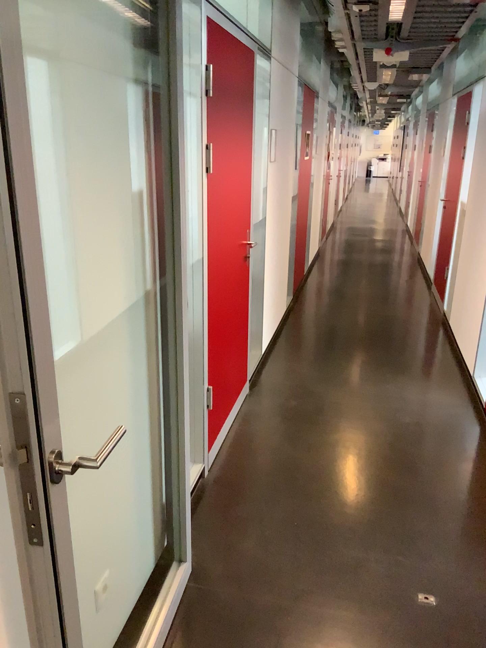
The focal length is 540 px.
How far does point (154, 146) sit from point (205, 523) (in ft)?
5.40

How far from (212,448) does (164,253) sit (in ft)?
4.94

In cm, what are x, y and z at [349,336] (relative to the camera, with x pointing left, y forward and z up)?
(-94, 470, -17)

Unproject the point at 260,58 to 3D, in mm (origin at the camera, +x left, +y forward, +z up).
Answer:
(-110, 3160, 1515)

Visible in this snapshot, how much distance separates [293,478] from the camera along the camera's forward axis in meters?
2.75

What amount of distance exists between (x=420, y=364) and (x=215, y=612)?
2.75 meters

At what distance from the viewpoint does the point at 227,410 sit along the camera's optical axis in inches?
123

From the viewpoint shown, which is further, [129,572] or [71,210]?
[129,572]

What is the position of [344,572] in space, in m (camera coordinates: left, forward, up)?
(-0.41, 2.14, -1.01)

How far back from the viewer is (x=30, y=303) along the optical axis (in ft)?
2.95

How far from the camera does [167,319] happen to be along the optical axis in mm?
1748

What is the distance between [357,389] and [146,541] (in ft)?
7.05

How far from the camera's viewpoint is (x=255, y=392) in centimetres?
366

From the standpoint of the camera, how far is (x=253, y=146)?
321cm

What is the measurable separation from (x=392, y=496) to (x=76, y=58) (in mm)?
2283

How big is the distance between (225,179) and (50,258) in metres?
1.55

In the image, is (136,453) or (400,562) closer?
(136,453)

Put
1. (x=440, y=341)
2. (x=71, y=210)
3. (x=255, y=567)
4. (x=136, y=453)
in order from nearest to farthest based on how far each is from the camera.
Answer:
(x=71, y=210) < (x=136, y=453) < (x=255, y=567) < (x=440, y=341)

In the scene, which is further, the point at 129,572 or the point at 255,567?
the point at 255,567

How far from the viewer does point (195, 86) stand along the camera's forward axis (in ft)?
5.87

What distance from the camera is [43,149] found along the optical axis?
1.13m

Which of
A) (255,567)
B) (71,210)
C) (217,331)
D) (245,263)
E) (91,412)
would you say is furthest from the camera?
(245,263)

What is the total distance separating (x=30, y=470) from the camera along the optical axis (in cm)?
98
